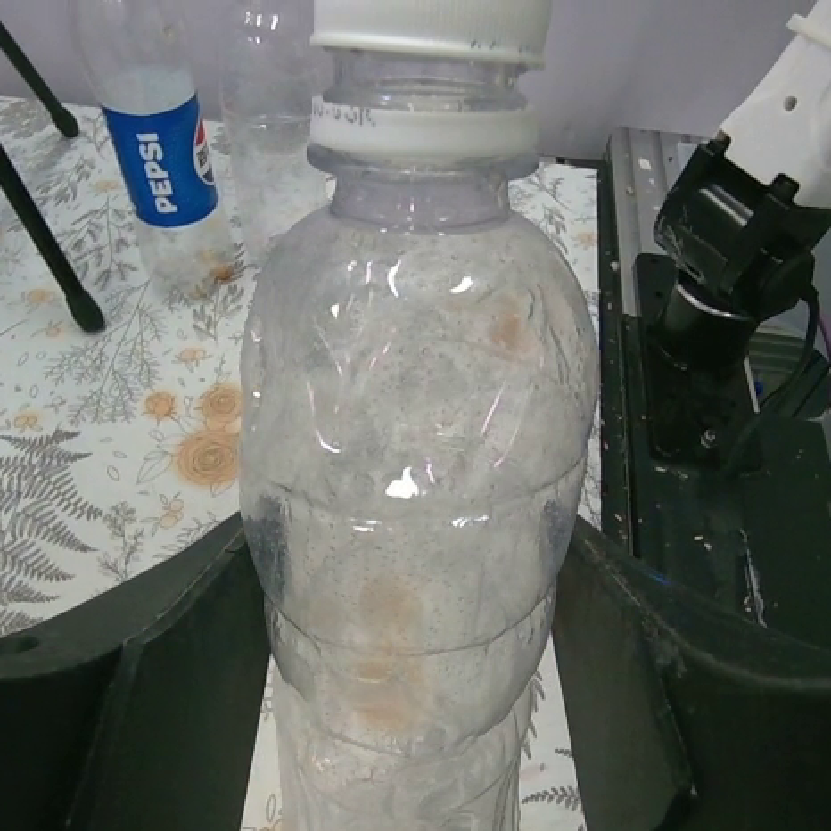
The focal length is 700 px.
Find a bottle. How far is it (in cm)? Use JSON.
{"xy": [421, 355], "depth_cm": 9.2}
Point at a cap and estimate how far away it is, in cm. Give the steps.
Location: (489, 31)
Edge pixels: (314, 33), (546, 33)
Span in the image = 546 − 314 = 232 px
True span ≈ 2.8 cm
Depth = focal length × true span / span in the image = 700 × 2.8 / 232 = 8.4 cm
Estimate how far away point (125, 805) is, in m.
0.070
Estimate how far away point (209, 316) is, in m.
0.494
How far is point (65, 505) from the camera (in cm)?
39.6
